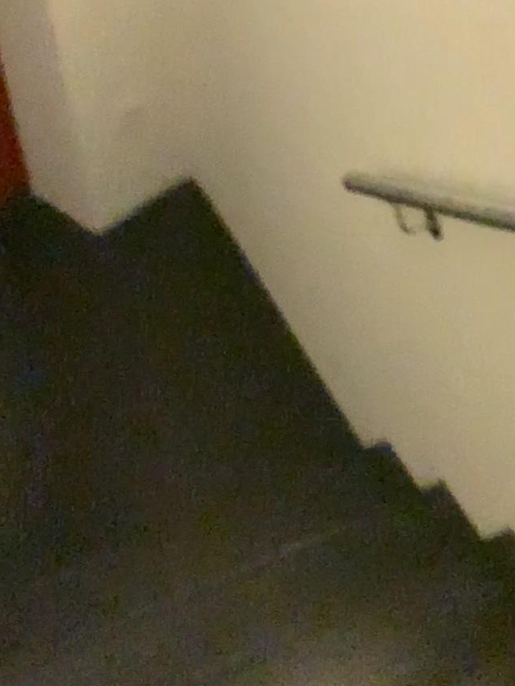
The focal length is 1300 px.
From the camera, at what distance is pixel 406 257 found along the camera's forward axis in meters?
2.64

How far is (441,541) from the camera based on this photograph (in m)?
2.77

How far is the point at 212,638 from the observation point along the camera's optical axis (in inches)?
104

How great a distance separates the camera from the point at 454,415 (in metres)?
2.69

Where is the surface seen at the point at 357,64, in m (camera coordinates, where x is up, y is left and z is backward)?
(0.55, -0.20, -2.54)

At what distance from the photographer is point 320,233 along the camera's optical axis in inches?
123

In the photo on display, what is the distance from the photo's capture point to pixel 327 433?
3.41 m

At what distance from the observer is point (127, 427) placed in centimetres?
351

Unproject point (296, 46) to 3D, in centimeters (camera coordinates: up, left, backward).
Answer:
(66, -9, -285)

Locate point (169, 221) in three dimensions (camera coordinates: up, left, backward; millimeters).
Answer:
(379, 272, -4055)

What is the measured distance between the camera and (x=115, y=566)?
307 centimetres

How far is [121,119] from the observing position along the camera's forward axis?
3760mm
